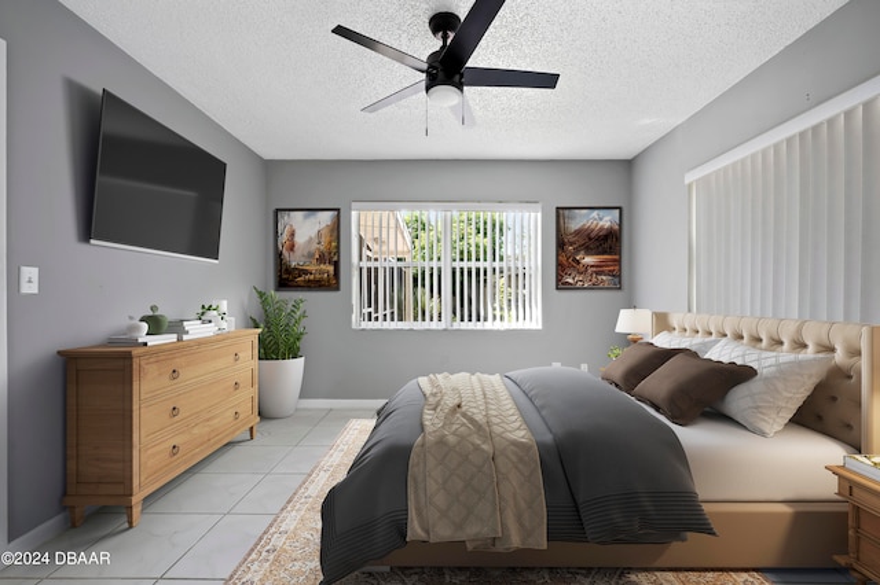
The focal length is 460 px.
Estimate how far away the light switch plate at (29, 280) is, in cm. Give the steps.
Endpoints: (29, 266), (29, 294)
True size: about 13.4 cm
Apparent size = 294 - 266 = 28 px
Depth = focal length * true size / apparent size = 460 * 13.4 / 28 = 220.1 cm
